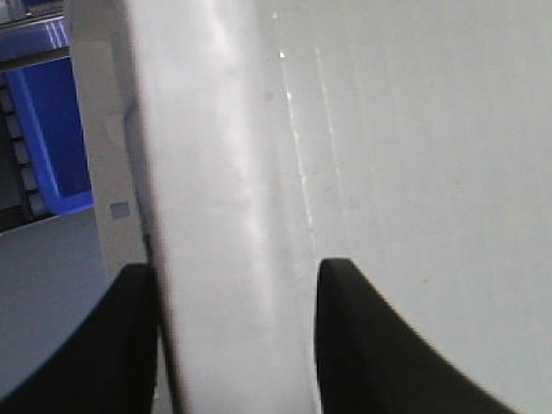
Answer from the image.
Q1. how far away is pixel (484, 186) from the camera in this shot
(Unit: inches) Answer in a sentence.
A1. Pixel (484, 186) appears at a camera distance of 13.2 in.

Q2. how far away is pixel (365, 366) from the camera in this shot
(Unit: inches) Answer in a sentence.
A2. Pixel (365, 366) appears at a camera distance of 3.3 in.

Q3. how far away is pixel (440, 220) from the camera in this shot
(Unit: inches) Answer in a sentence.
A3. Pixel (440, 220) appears at a camera distance of 12.9 in.

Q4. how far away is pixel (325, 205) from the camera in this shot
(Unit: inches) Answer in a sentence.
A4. Pixel (325, 205) appears at a camera distance of 12.2 in.

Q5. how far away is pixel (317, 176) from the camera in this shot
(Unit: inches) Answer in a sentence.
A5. Pixel (317, 176) appears at a camera distance of 12.1 in.

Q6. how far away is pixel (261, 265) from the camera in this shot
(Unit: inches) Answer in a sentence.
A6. Pixel (261, 265) appears at a camera distance of 3.4 in.

